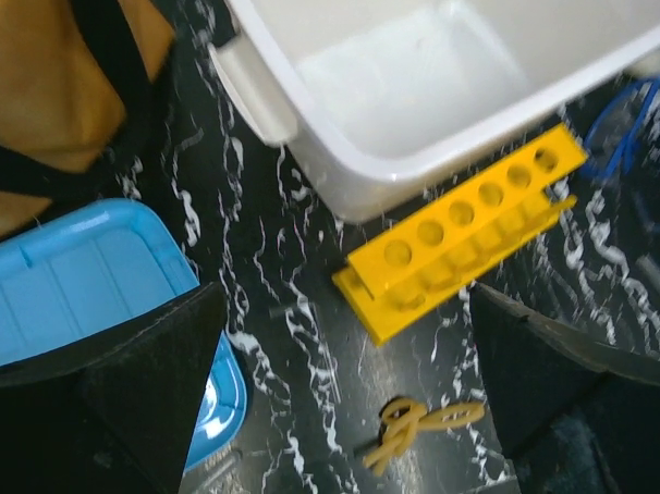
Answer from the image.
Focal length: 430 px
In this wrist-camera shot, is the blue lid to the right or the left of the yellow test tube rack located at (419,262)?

left

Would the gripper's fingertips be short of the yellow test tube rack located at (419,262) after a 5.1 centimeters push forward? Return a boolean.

true

